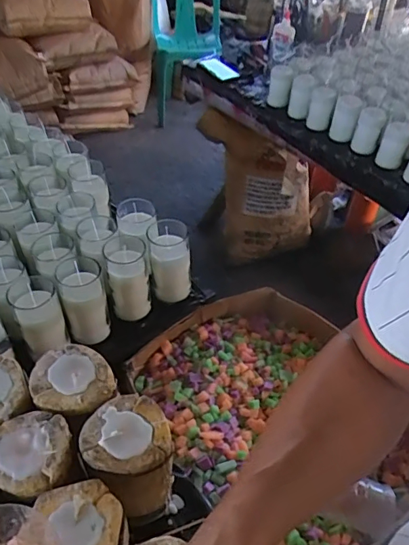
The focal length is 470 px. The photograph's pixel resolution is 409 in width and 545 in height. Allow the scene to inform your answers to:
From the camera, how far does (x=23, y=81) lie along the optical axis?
76.14 inches

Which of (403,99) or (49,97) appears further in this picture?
(49,97)

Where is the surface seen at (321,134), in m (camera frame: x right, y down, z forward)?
(0.325, -0.381, 1.345)

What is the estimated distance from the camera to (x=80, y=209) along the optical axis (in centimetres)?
81.7

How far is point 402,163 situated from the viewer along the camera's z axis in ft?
4.032

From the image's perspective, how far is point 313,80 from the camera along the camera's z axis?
1.424 metres

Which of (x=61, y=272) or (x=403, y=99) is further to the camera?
(x=403, y=99)

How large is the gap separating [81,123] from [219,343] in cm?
194.3

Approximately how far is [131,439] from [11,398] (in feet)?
0.471

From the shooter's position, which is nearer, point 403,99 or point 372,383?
point 372,383

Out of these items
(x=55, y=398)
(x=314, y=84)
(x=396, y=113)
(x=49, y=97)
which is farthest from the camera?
(x=49, y=97)

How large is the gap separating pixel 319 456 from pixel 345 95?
118.6 centimetres

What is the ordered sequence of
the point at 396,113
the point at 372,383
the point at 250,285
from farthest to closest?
the point at 250,285 > the point at 396,113 > the point at 372,383

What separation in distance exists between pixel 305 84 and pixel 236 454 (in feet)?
3.702

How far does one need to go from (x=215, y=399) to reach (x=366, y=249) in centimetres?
143.5

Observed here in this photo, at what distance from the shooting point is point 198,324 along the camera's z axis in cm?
87.5

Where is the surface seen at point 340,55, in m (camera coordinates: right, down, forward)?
(0.412, -0.653, 1.490)

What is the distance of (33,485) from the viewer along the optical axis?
435mm

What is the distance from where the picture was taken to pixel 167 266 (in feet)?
2.537

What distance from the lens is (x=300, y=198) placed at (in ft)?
5.955

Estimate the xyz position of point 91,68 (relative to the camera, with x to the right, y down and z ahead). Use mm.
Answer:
(-613, -1093, 2595)

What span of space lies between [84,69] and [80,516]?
2.552m

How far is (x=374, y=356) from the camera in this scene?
39.6cm
